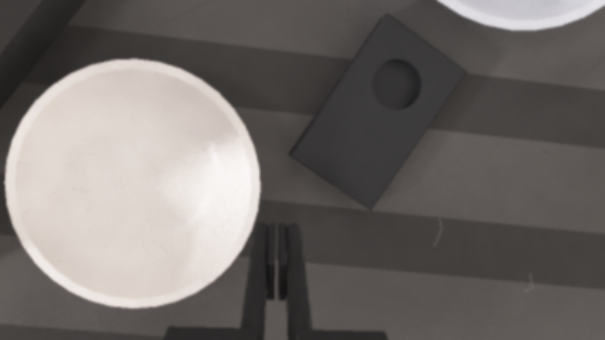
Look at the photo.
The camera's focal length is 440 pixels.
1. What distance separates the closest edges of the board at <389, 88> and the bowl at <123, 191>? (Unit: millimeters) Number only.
16
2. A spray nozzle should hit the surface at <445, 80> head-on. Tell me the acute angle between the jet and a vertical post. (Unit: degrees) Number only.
0
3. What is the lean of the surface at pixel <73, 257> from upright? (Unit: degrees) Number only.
32
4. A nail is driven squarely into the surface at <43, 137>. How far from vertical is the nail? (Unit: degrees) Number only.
60
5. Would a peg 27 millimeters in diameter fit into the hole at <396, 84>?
No.
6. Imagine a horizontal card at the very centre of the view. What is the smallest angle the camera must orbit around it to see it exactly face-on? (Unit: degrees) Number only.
8
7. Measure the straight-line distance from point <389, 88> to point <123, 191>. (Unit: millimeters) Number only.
105
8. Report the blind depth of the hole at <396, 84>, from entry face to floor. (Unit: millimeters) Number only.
5
